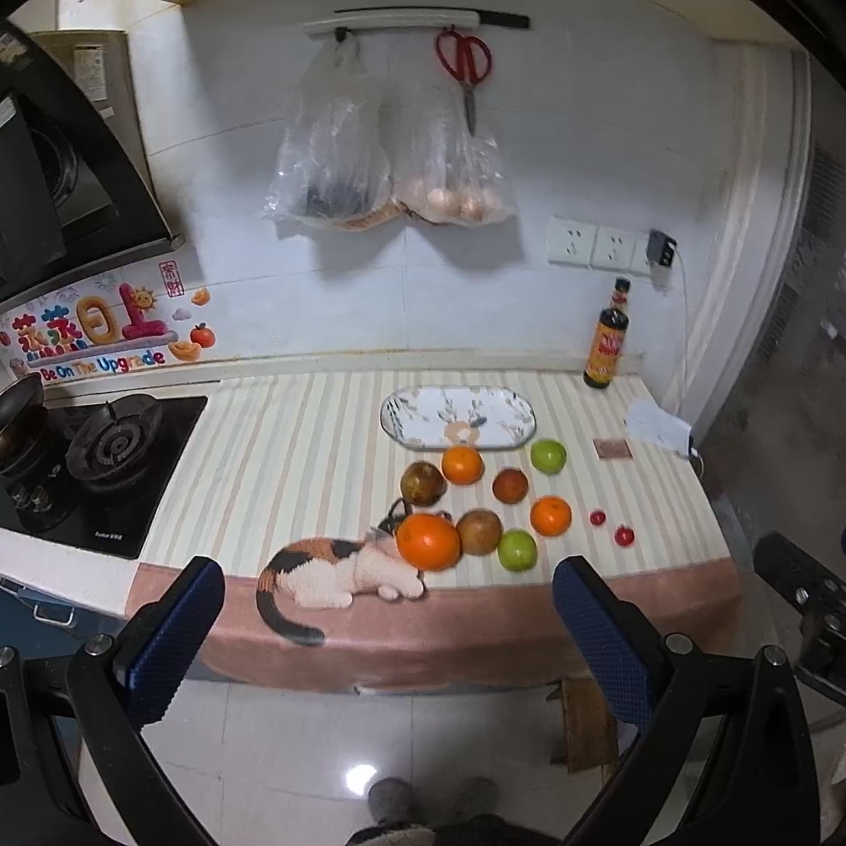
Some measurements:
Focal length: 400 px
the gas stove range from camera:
0.628 m
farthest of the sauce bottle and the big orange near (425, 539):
the sauce bottle
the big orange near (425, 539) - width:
0.080 m
